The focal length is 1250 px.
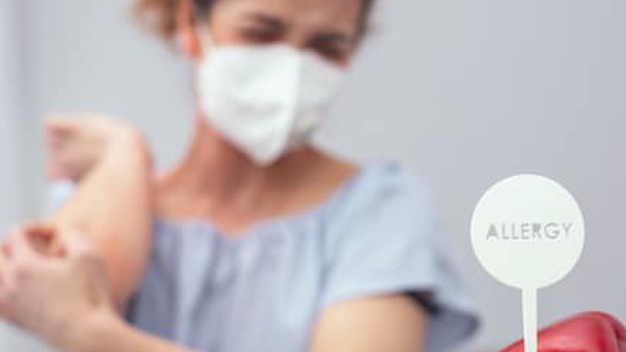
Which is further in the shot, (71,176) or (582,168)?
(582,168)

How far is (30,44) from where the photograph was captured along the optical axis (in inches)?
192

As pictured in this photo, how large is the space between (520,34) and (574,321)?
3.78 m

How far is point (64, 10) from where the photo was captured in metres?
4.87

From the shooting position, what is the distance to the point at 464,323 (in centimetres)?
163

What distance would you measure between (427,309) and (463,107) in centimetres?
291

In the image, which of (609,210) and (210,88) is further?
(609,210)

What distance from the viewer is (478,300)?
14.4 feet

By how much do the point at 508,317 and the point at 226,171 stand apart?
110 inches

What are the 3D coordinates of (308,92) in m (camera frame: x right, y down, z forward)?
(-0.01, -0.11, 1.63)

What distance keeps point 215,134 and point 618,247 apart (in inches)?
114

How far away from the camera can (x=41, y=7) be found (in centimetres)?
490

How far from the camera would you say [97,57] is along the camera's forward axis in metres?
4.83

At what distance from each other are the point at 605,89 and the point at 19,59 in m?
2.22

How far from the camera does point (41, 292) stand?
1.33m

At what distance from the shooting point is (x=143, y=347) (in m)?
1.34

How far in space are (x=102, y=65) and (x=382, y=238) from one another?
3.40 metres

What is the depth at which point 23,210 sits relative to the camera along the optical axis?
16.0 ft

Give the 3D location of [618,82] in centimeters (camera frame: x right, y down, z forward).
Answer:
(107, -33, 437)

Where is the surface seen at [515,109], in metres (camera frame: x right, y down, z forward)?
(0.71, -0.24, 4.41)

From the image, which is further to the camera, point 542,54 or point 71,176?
point 542,54
